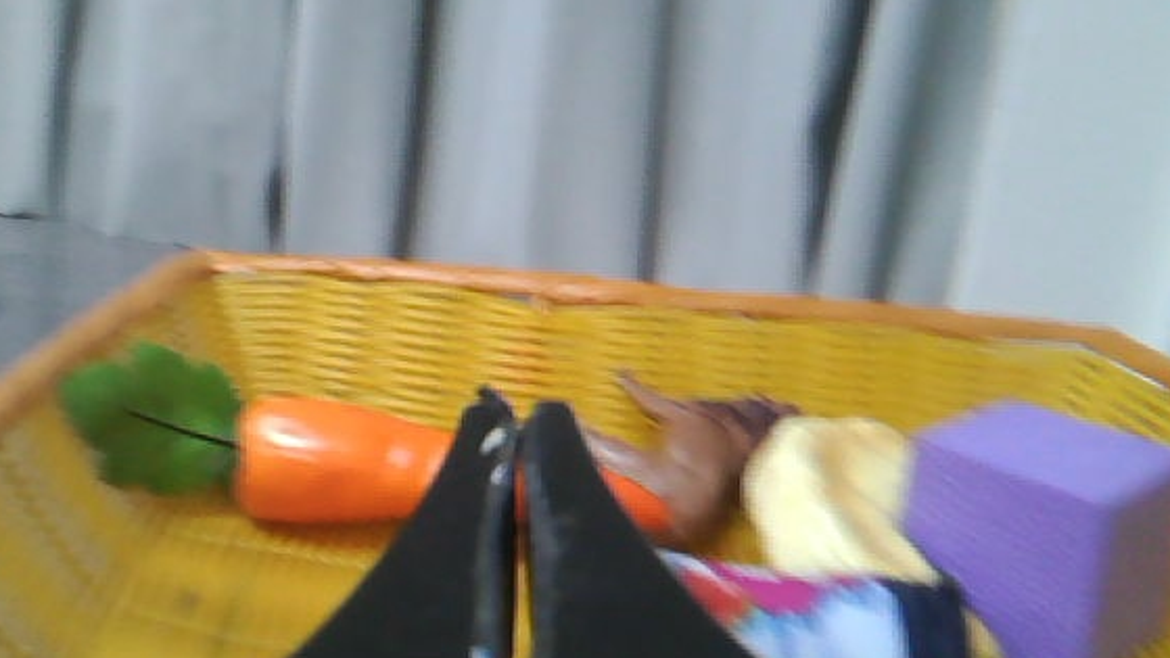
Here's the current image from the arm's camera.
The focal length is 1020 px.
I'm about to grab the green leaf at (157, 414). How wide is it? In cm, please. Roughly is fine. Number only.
5
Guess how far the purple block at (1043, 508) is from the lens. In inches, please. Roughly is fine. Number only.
11
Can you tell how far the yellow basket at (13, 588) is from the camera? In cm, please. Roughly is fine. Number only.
25
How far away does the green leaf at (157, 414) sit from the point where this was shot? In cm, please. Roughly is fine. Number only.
33
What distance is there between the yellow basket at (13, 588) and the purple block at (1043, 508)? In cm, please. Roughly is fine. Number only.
27
